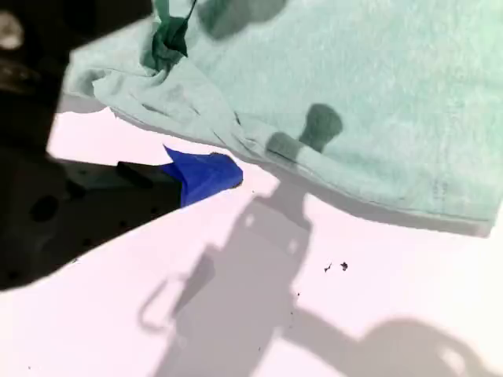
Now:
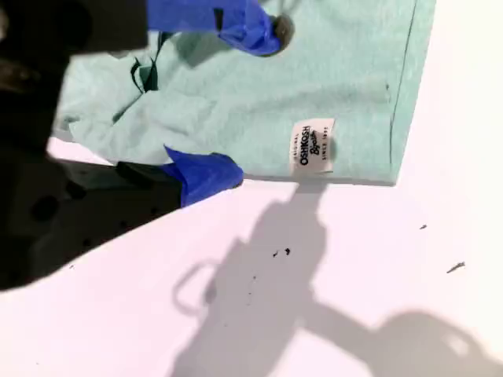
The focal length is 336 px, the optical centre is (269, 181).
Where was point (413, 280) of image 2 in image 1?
out of view
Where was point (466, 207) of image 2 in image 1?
out of view
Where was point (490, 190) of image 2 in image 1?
out of view
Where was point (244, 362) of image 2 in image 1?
out of view
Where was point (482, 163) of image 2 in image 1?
out of view
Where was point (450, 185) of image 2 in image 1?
out of view
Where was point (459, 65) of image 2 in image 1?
out of view
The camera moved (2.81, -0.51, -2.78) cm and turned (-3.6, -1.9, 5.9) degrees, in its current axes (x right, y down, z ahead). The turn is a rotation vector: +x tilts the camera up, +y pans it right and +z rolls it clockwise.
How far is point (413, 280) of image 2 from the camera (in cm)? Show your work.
Match in image 1: out of view, so can't triangulate
Depth: about 13.3 cm
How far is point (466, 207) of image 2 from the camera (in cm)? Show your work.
Match in image 1: out of view, so can't triangulate
Depth: about 12.6 cm
